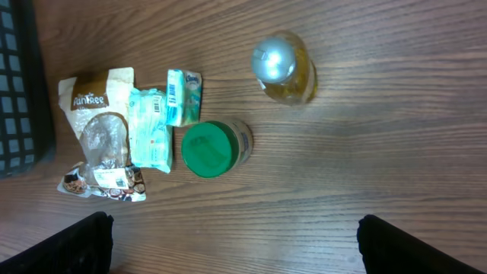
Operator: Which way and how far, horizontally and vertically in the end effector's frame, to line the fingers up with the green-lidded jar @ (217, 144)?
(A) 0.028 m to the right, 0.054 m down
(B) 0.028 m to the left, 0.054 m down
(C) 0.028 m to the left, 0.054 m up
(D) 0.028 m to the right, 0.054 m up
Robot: B
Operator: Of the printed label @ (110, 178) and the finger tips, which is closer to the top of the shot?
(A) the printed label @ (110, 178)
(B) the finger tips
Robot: A
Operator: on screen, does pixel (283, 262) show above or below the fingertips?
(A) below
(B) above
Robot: A
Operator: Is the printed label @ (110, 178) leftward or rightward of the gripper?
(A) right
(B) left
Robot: B
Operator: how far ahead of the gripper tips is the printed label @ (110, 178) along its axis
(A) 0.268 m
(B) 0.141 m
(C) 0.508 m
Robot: A
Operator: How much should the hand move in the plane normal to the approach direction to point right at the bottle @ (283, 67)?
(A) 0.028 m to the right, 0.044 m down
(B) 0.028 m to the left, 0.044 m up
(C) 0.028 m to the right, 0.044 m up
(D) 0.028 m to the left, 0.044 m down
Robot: C
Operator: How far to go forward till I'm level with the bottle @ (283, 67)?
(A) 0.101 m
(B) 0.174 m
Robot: A
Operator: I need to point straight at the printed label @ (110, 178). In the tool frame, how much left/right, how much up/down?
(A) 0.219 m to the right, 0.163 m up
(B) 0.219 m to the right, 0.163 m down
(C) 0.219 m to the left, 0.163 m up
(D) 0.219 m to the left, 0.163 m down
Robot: D
